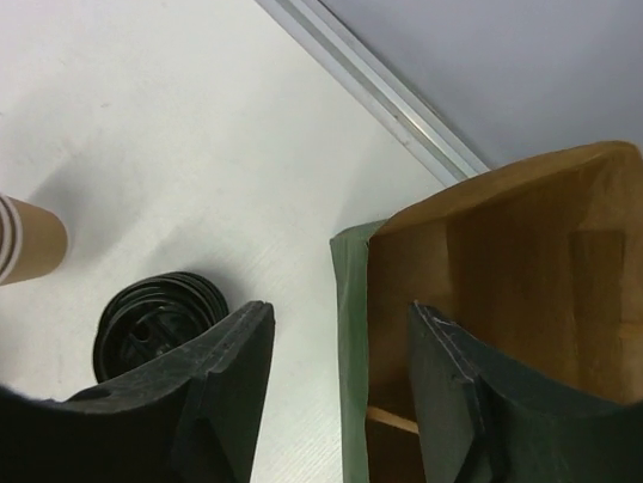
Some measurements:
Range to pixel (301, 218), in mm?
448 millimeters

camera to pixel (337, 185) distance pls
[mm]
447 millimeters

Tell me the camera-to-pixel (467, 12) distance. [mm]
315 millimeters

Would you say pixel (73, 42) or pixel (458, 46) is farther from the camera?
pixel (73, 42)

